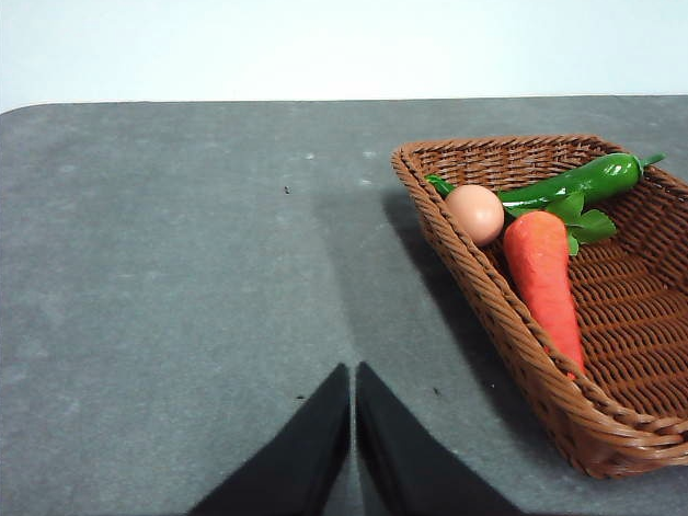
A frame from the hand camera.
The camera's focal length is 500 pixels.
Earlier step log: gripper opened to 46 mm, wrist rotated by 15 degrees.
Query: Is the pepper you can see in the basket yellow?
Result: No, the pepper is green.
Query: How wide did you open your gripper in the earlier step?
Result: 46 mm
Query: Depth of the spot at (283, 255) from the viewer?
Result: around 14.9 in
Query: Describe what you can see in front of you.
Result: A brown woven basket holding a carrot, a green pepper and an egg-like object sits on the right side of a grey surface, with dark gripper fingers at the bottom of the view.
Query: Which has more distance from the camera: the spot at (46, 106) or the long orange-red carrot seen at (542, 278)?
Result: the spot at (46, 106)
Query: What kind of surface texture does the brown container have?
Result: A woven, wicker-like texture
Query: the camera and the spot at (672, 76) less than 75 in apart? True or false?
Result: true
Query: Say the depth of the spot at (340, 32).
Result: around 25.9 in
